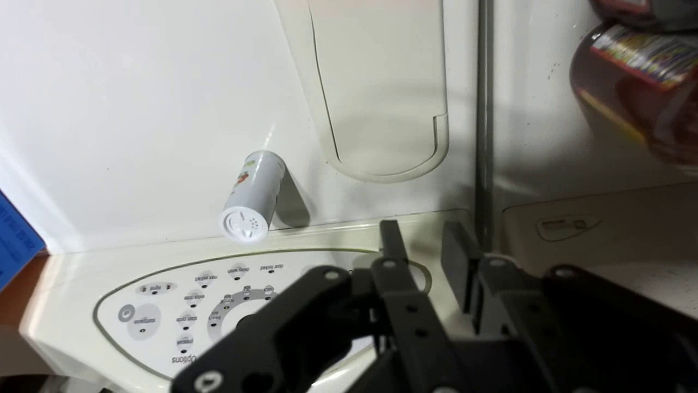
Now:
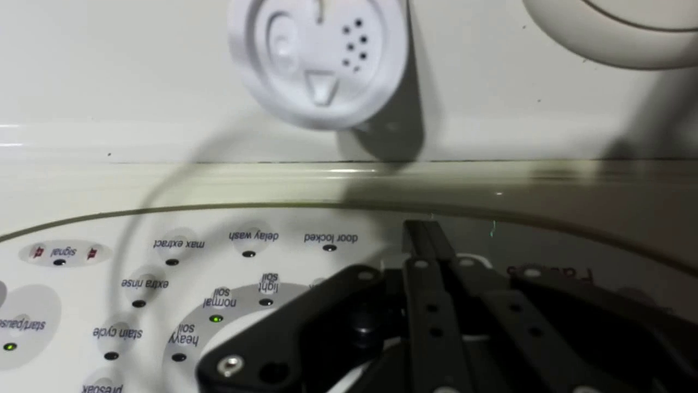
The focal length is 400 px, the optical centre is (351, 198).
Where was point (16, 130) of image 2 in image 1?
[120, 233]
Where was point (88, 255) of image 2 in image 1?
[167, 288]
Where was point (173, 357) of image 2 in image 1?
[211, 325]
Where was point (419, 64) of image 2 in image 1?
[298, 190]
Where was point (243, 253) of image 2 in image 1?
[234, 278]
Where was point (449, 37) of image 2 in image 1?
[307, 180]
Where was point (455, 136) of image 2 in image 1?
[322, 214]
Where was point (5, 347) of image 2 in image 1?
[140, 331]
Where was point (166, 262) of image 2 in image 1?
[201, 286]
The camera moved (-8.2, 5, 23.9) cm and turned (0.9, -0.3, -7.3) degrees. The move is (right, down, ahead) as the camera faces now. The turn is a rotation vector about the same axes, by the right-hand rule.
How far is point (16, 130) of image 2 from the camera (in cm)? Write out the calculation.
Match in image 1: (120, 233)
Lens distortion: small
Without the rotation = (120, 233) rotated by (-0.9, 0.3, 7.3) degrees = (120, 210)
Shift in x = 120 - 16 = 104 px
Pixels from centre = 120 - 351 = -231 px
Depth = (focal length * move right - pixels from centre * move ahead) / shift = (400 * (-8.2) - (-231) * 23.9) / 104 = (-3280 - (-5520.9)) / 104 = 2240.9 / 104 = 21.5 cm
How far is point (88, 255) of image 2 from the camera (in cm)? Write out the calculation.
Match in image 1: (167, 288)
Lens distortion: small
Without the rotation = (167, 288) rotated by (-0.9, 0.3, 7.3) degrees = (159, 270)
Shift in x = 159 - 88 = 71 px
Pixels from centre = 159 - 351 = -192 px
Depth = (focal length * move right - pixels from centre * move ahead) / shift = (400 * (-8.2) - (-192) * 23.9) / 71 = (-3280 - (-4588.8)) / 71 = 1308.8 / 71 = 18.4 cm
